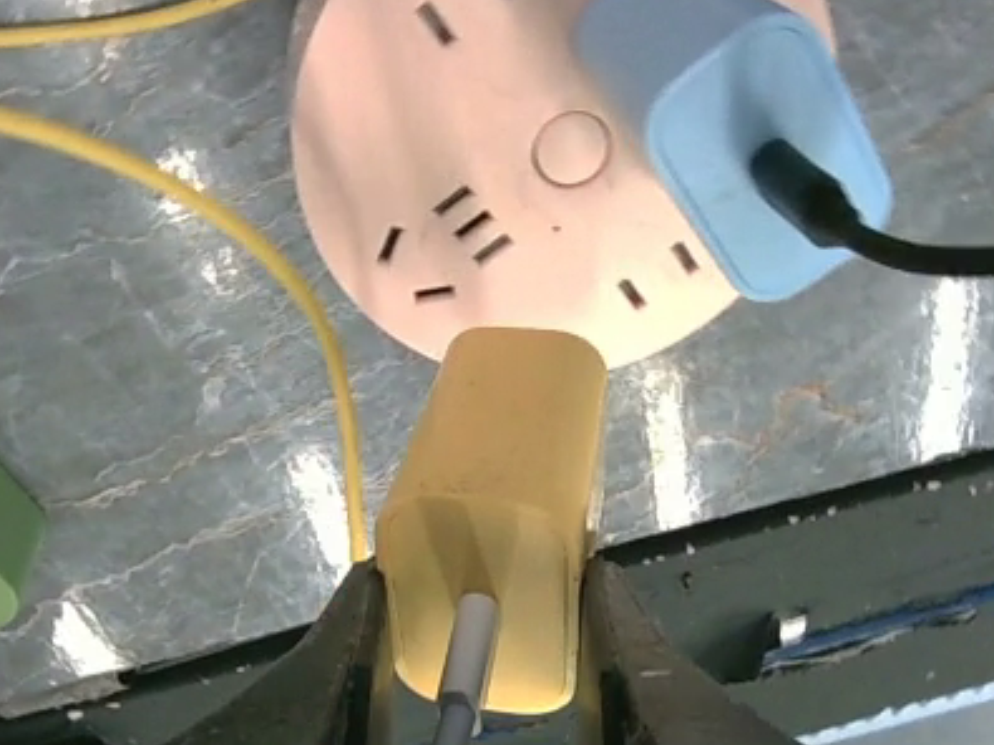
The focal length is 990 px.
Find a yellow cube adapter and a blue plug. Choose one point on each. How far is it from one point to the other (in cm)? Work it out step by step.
Yellow cube adapter: pixel (491, 504), depth ≈ 12.4 cm
Blue plug: pixel (715, 71), depth ≈ 13.0 cm
Gap in the image plane ≈ 6.4 cm
Depth gap = 13.0 - 12.4 = 0.6 cm
Distance = sqrt(gap in the image plane^2 + depth gap^2) = sqrt(6.4^2 + 0.6^2) = 6.4 cm
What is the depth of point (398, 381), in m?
0.239
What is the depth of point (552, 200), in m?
0.184
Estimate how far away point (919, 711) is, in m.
0.371
